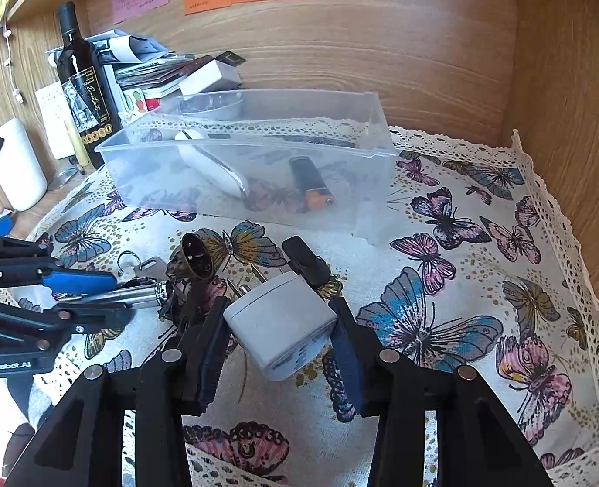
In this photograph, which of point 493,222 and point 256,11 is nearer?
point 493,222

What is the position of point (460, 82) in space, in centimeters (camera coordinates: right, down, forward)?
(24.7, -23.6, 29.5)

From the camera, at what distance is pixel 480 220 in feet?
0.709

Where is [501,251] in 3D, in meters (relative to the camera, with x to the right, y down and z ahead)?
(0.181, 0.007, 0.191)

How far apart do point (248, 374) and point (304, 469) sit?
0.202ft

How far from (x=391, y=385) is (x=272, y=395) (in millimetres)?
80

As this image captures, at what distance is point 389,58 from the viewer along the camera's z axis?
0.308 m

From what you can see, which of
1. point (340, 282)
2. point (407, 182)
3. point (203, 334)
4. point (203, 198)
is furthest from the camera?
point (407, 182)

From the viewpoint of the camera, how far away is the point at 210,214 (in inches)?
8.84

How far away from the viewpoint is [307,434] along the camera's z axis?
109 mm

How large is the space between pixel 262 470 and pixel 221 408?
40 mm

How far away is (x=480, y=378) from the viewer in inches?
2.45

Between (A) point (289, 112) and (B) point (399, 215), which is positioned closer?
(B) point (399, 215)

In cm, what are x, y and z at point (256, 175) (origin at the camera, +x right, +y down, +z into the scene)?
(-3.0, -4.8, 18.5)

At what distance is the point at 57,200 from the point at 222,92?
0.289m

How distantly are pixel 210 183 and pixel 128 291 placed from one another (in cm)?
10.3

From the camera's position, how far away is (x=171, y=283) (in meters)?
0.158

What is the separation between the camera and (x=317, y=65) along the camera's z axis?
0.344m

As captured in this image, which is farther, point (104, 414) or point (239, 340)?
point (239, 340)

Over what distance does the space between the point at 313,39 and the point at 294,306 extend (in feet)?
1.280

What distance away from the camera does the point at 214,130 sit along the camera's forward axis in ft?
1.129

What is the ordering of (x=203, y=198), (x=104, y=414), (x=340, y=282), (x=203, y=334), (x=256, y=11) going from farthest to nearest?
(x=256, y=11), (x=203, y=198), (x=340, y=282), (x=203, y=334), (x=104, y=414)

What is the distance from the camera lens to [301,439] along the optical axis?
0.353 feet
